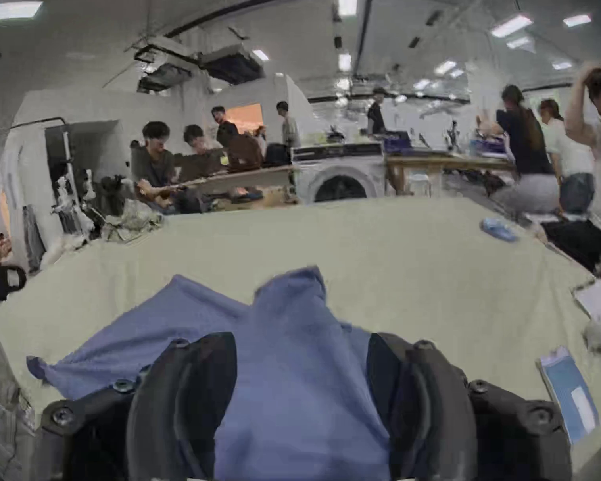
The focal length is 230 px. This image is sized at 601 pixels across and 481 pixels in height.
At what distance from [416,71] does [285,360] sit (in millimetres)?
9180

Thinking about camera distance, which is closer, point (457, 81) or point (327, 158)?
point (327, 158)

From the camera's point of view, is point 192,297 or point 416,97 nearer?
point 192,297

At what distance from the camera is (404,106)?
20.789ft

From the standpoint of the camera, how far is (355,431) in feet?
0.550

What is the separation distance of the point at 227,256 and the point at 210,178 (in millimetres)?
1062

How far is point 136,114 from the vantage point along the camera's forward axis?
3.799m

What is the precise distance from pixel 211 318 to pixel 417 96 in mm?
8816

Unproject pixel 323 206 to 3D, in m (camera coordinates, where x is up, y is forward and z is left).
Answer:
(0.155, 1.020, -0.103)

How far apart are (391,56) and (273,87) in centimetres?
445.6

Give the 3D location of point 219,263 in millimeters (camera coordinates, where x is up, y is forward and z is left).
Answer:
(-60, 554, 209)

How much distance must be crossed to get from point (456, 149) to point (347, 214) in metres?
6.221

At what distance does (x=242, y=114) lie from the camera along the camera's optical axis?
5.655 meters

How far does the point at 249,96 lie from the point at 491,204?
6256mm

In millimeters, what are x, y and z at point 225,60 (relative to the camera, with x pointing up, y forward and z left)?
(4114, 3919, 1723)

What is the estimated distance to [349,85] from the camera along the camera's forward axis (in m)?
6.490

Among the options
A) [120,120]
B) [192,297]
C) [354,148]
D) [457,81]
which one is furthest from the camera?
[457,81]

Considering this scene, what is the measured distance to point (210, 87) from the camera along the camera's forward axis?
5.253 meters

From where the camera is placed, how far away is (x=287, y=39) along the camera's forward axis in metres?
5.602

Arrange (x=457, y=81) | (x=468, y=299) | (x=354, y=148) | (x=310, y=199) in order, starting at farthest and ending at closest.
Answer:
(x=457, y=81) → (x=310, y=199) → (x=354, y=148) → (x=468, y=299)

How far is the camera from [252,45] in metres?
5.658

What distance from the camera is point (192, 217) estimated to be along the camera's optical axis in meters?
1.107

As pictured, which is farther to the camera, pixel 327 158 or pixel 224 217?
pixel 327 158
